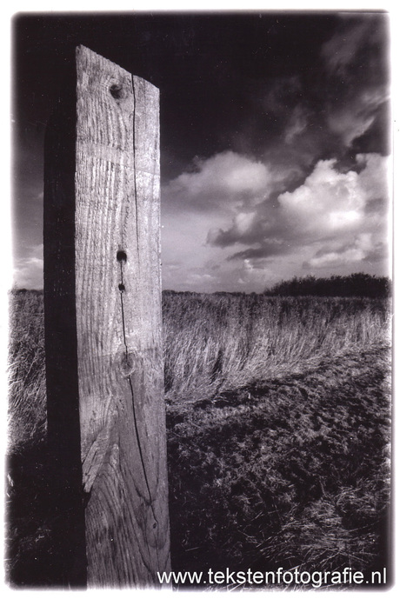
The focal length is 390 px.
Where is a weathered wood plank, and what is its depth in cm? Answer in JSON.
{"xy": [117, 324], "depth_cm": 74.3}
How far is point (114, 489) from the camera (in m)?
0.75
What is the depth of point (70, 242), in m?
0.69
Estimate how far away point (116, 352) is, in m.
0.74
